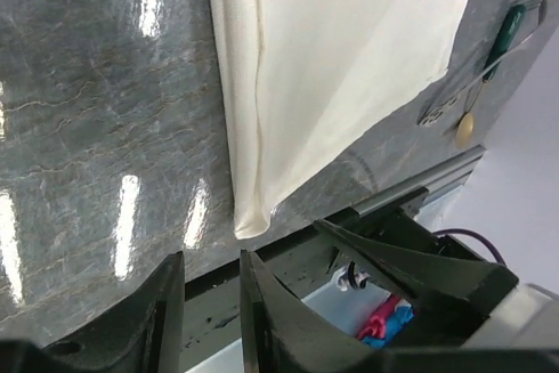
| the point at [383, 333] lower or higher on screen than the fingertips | lower |
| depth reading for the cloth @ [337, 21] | 261 millimetres |
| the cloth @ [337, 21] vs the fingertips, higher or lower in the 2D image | higher |
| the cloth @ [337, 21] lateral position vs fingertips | 73 millimetres right |
